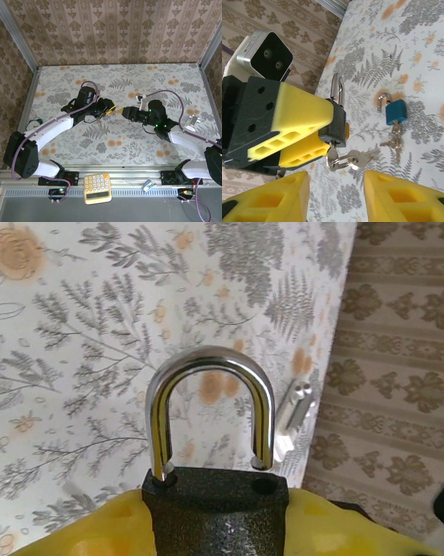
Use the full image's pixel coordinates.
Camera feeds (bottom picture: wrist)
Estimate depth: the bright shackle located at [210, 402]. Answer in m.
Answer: roughly 0.392 m
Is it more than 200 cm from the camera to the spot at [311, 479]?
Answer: no
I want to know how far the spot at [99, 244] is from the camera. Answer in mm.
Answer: roughly 245 mm
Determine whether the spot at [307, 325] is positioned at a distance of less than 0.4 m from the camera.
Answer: no
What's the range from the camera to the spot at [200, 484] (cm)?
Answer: roughly 8.8 cm
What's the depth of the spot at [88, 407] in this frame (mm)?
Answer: roughly 266 mm
